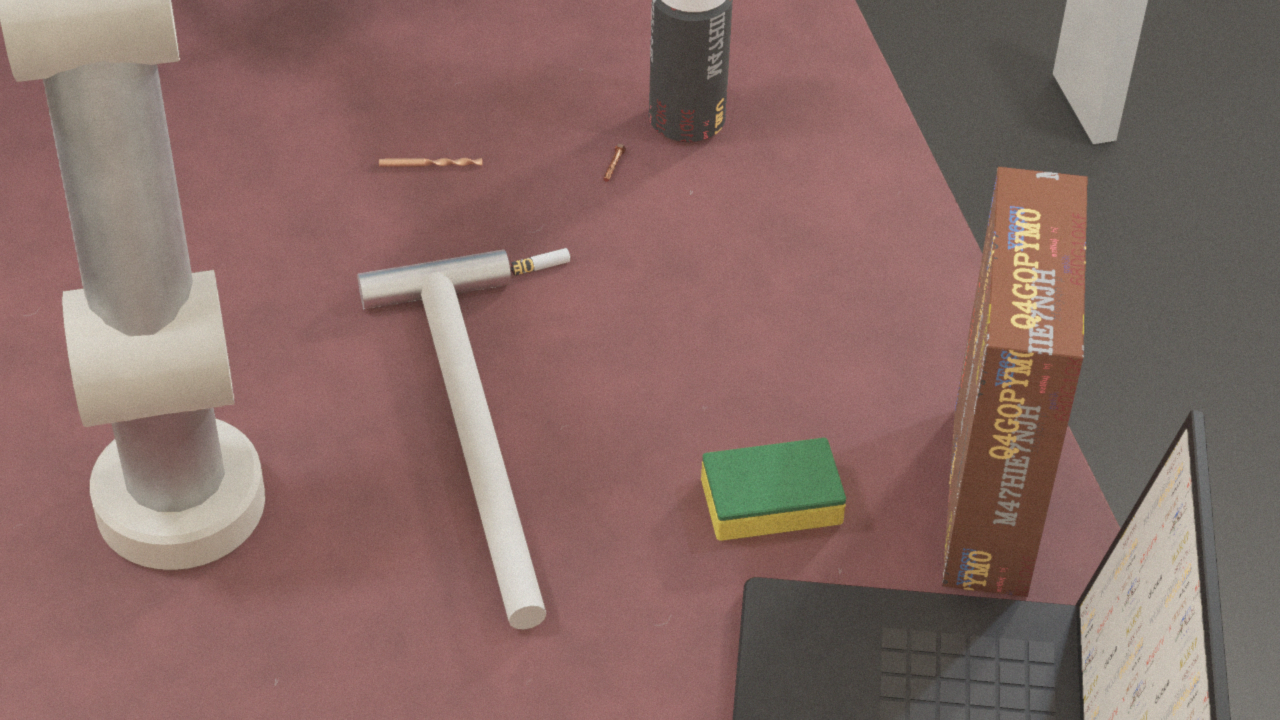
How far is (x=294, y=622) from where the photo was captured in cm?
153.1

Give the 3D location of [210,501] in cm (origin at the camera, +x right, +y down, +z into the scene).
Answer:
(-28.6, 9.4, 155.4)

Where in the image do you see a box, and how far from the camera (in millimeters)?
(1016, 380), 1404 millimeters

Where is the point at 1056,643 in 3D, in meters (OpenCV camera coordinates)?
(0.271, 0.184, 1.516)

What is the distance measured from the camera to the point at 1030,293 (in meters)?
1.417

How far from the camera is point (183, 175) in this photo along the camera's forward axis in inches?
71.60

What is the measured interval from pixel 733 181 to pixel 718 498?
34.4 centimetres

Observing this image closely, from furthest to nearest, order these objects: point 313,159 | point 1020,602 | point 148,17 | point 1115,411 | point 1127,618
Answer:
point 1115,411
point 313,159
point 1020,602
point 1127,618
point 148,17

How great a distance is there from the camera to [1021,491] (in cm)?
147.8

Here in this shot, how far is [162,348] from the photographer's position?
1438mm

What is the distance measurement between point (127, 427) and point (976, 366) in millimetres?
541

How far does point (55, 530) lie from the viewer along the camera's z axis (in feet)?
5.182

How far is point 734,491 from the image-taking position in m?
1.577

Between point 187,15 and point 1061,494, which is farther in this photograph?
point 187,15

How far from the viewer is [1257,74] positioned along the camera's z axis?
3371 mm

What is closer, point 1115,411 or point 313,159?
point 313,159

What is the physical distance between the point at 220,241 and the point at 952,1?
1.925 meters

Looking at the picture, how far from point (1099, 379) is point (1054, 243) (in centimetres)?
155.2
